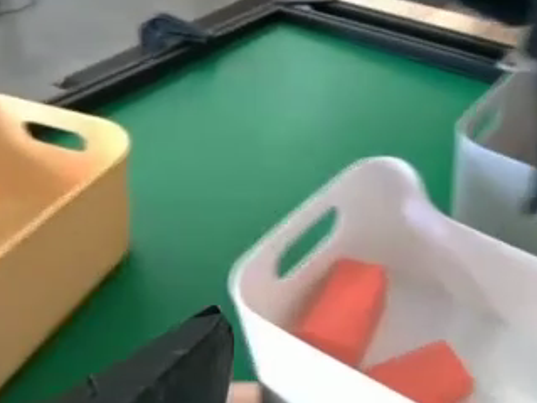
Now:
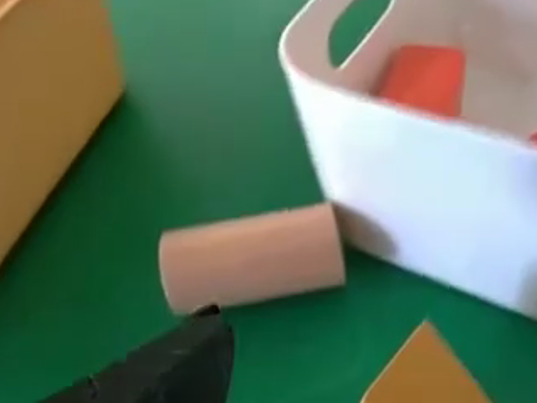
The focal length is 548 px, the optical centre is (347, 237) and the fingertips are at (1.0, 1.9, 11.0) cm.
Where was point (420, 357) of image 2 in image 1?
out of view
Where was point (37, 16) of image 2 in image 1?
[76, 208]
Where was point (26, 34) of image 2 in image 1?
[64, 222]
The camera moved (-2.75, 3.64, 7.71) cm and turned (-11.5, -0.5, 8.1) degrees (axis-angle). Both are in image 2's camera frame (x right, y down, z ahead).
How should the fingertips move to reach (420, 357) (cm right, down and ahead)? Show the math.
Same point in image 1: out of view, so can't triangulate
Depth: about 17.0 cm
Right of the camera = (x - centre x) * depth / focal length = (420 - 347) * 17.0 / 548 = 2.3 cm
Down from the camera = (y - centre y) * depth / focal length = (357 - 237) * 17.0 / 548 = 3.7 cm
From the fingertips = (right, down, depth) - fingertips = (2.3, 3.7, 17.0) - (1.0, 1.9, 11.0) = (1.3, 1.8, 6.0) cm
Is that point where the fingertips would close? no
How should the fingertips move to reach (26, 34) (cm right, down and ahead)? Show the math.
Same point in image 1: (64, 222)
Lens distortion: small
With the camera's turn undone = (64, 222) rotated by (11.5, 0.5, -8.1) degrees = (58, 151)
Disparity in y = 151 - 34 = 117 px
Pixels from centre = 151 - 237 = -86 px
Depth = (focal length * move down - pixels from centre * move ahead) / disparity = (548 * 3.64 - (-86) * 7.71) / 117 = (1994.72 - (-663.06)) / 117 = 2657.78 / 117 = 22.7 cm
Right of the camera: about -13.5 cm
Down from the camera: about -8.4 cm
From the fingertips = (right, down, depth) - fingertips = (-13.5, -8.4, 22.7) - (1.0, 1.9, 11.0) = (-14.5, -10.3, 11.7) cm
Is that point where the fingertips would close? no
